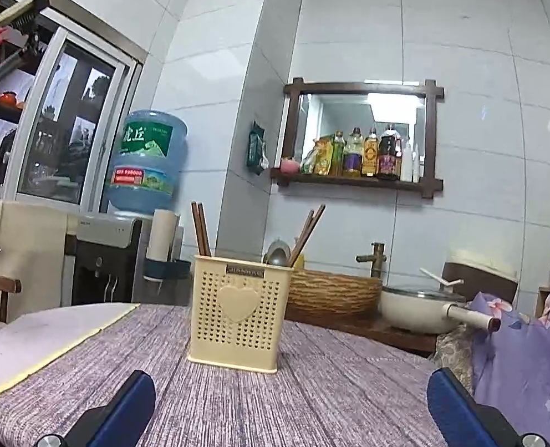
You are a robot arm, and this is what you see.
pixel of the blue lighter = Not visible
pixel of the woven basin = (335,294)
